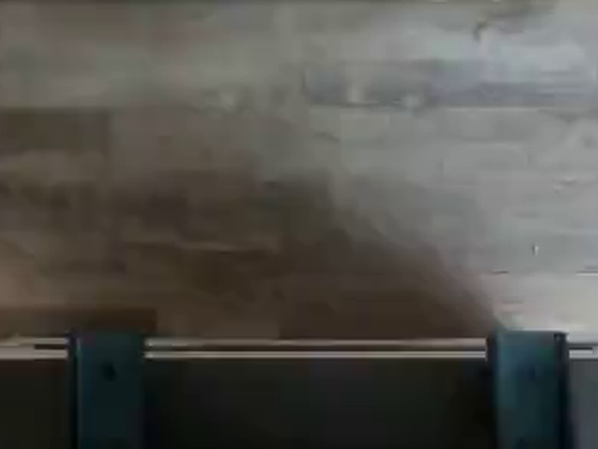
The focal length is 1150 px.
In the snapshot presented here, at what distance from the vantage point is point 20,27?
995mm

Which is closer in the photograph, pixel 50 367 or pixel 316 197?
pixel 50 367

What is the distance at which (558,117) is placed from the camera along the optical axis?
100.8cm

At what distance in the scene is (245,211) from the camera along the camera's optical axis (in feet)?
3.288

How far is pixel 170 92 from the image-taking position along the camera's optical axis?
999 mm

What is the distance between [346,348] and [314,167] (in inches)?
13.09

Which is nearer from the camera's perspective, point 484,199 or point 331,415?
point 331,415

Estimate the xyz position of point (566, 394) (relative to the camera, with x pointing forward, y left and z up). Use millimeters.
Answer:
(653, -147, -94)

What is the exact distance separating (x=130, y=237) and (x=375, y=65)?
261 mm

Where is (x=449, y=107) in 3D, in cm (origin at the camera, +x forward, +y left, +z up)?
(100.5, -13.1, 10.1)

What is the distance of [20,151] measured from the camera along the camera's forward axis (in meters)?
0.996

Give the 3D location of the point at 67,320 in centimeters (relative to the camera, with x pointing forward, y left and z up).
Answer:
(100.1, 20.2, -8.4)

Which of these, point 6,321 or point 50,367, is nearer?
point 50,367

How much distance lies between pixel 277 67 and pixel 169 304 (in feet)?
0.748

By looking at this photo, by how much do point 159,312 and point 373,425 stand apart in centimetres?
37.5

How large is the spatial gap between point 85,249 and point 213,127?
0.509 ft

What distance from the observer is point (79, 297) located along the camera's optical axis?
1000 mm

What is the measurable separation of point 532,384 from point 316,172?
15.28 inches

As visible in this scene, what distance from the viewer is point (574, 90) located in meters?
1.008

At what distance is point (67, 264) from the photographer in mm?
999

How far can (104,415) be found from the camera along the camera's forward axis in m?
0.642
